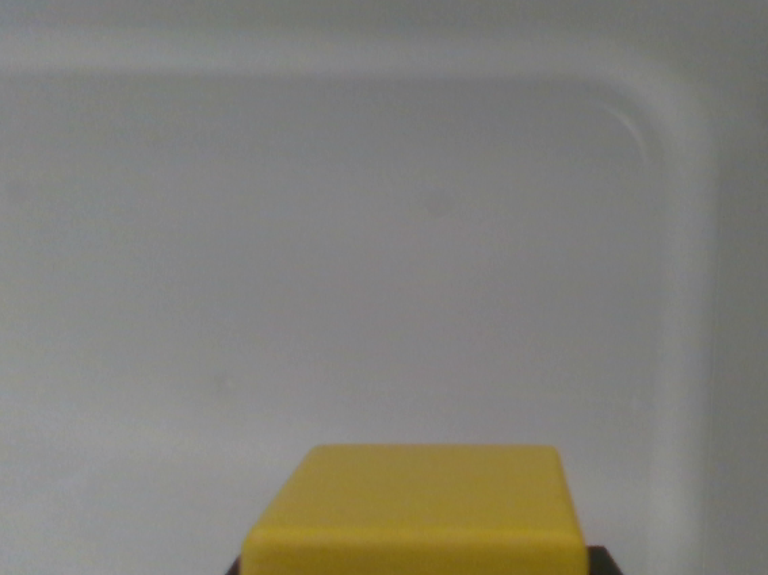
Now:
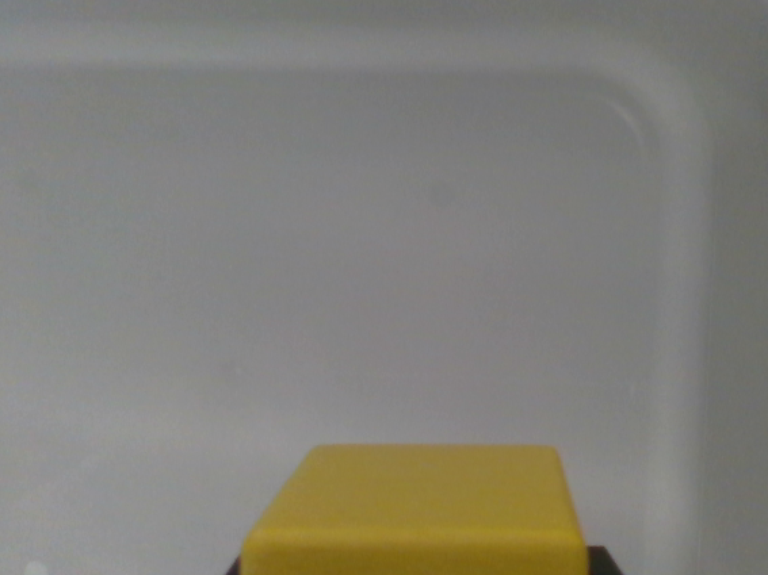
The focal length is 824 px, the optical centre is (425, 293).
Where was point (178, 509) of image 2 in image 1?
[170, 523]
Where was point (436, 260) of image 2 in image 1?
[435, 268]
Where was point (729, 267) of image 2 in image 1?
[735, 274]
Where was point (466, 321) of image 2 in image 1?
[465, 330]
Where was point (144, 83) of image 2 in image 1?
[134, 86]
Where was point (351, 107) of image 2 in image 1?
[347, 111]
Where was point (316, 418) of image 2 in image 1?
[311, 430]
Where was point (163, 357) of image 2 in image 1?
[154, 368]
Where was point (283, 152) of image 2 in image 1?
[277, 157]
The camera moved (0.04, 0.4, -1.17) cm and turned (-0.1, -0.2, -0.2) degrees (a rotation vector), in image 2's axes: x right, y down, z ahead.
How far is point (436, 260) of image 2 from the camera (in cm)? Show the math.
Match in image 1: (435, 268)
Lens distortion: small
Without the rotation = (435, 268) rotated by (0.1, 0.2, 0.2) degrees = (438, 267)
Disparity in y = 267 − 260 = 7 px, too small to triangulate
Estimated depth ≈ 46.7 cm
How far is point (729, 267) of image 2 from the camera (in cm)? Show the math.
Match in image 1: (735, 274)
Lens distortion: small
Without the rotation = (735, 274) rotated by (0.1, 0.2, 0.2) degrees = (738, 274)
Disparity in x = 738 − 729 = 9 px, too small to triangulate
Estimated depth ≈ 44.3 cm
